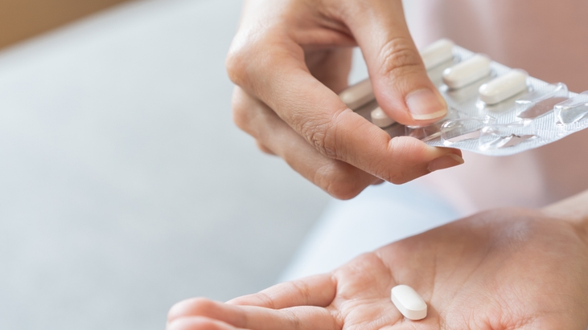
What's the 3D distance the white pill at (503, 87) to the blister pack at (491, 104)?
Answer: 0.7 centimeters.
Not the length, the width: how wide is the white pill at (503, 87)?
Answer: 0.7 centimeters.
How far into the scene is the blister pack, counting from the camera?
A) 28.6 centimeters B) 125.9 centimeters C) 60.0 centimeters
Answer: A)
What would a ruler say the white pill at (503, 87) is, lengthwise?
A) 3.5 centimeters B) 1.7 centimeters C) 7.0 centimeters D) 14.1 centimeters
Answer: B)
